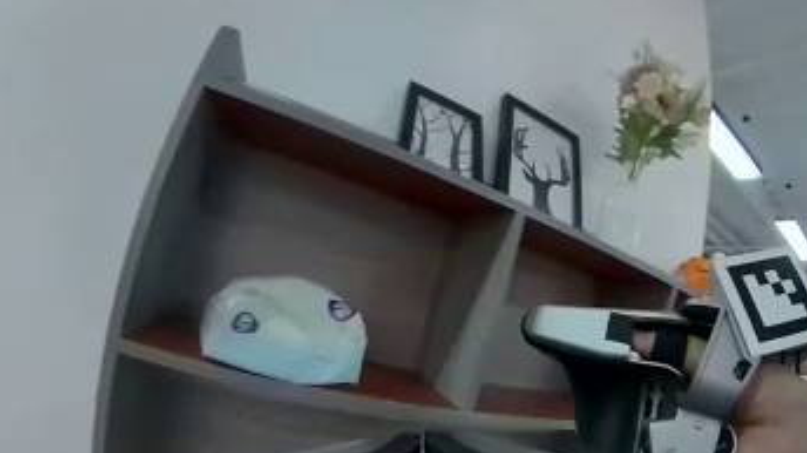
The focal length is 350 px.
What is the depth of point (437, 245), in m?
0.46
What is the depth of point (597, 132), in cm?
59.1
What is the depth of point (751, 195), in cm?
260.3
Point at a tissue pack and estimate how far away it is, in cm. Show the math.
Pixel: (282, 332)
Edges: (204, 307), (364, 347)
Size in the image = sqrt((364 - 204)^2 + (347 - 307)^2) = 165 px
Physical size: about 13.8 cm
Depth = focal length * physical size / size in the image = 350 * 13.8 / 165 = 29.3 cm
